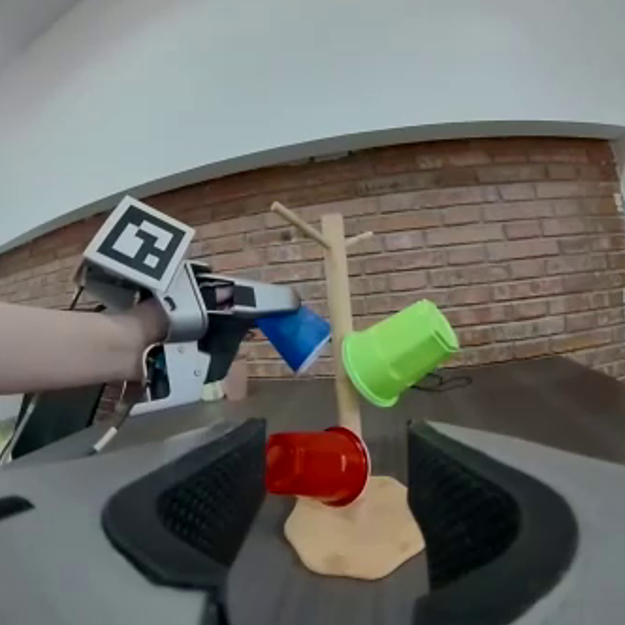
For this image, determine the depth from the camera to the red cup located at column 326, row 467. 20.0 centimetres
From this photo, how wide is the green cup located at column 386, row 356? 5.4 centimetres
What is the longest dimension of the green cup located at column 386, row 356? 8.7 centimetres
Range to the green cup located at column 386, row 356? 21.3 centimetres
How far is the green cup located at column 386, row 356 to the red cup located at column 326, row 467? 10.1 centimetres
